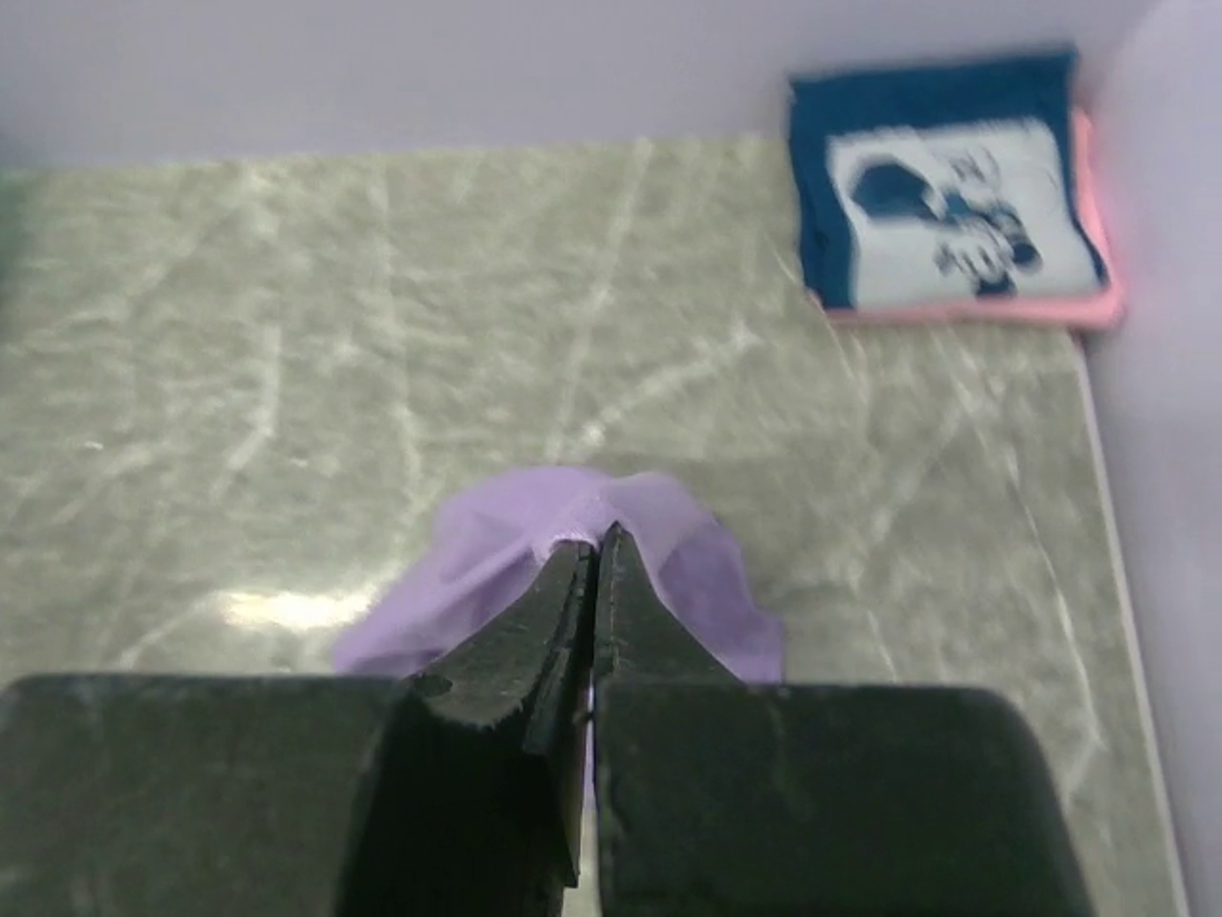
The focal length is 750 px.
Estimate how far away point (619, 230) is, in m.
0.627
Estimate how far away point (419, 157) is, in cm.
66.2
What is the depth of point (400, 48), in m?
0.568
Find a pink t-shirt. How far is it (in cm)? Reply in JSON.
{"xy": [974, 312], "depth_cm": 56.2}
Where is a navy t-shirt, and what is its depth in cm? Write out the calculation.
Pixel: (946, 182)
Endpoints: (801, 202), (1072, 171)
Size in the image = sqrt((1072 - 801)^2 + (202 - 171)^2) = 273 px
Physical size: about 21.5 cm
Depth = focal length * physical size / size in the image = 750 * 21.5 / 273 = 59.1 cm
